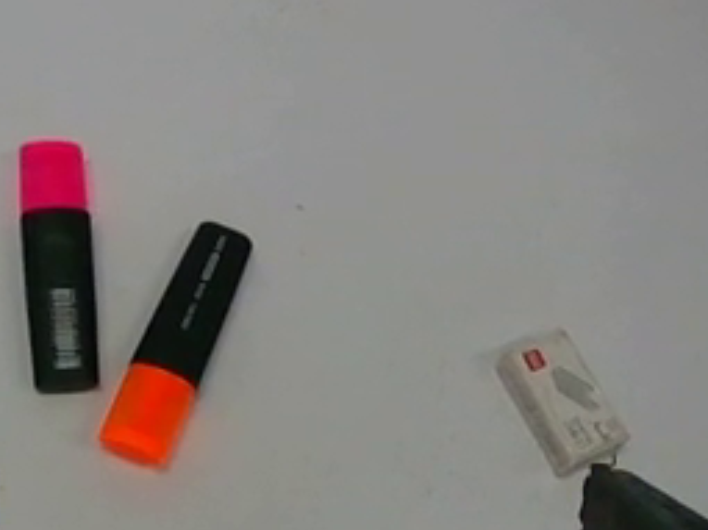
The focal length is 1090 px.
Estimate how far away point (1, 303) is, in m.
0.420
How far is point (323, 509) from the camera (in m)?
0.414
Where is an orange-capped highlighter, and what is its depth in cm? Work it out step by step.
Pixel: (145, 420)
Opposite edges: (147, 330), (209, 356)
Size in the image = √((209 − 147)² + (356 − 330)²) = 67 px
Physical size ≈ 2.5 cm
Distance = focal length × physical size / size in the image = 1090 × 2.5 / 67 = 40.7 cm
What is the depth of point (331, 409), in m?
0.432
